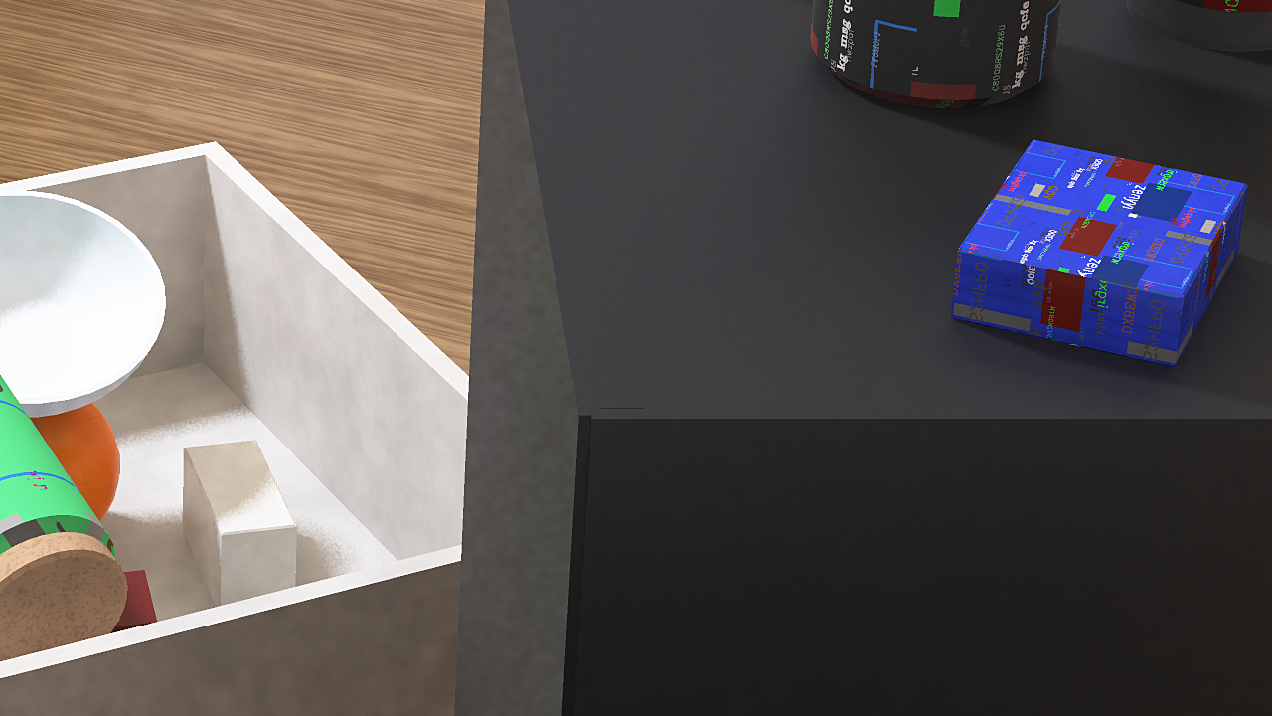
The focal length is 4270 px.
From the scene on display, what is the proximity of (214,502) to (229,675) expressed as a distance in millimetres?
216

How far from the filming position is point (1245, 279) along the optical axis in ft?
4.401

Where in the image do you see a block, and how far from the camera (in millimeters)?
(238, 521), 1940 millimeters

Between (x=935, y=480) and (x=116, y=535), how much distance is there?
821 mm

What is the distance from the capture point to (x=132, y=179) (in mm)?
2090

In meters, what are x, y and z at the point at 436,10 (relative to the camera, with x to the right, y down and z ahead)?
(-0.223, -0.388, 4.772)

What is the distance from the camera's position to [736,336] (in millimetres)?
1290

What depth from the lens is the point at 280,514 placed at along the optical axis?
1947mm

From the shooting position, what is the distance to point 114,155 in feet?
14.464

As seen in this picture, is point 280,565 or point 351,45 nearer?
point 280,565

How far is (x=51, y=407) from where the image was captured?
75.23 inches

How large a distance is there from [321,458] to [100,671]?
35.9 centimetres

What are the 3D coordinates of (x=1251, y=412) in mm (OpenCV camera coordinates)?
(183, 16, 1266)

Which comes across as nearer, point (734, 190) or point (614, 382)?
point (614, 382)

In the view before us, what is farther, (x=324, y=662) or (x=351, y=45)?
(x=351, y=45)

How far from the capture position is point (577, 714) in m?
1.289

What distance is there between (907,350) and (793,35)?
0.227 metres

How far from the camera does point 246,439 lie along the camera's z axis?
209.7 centimetres
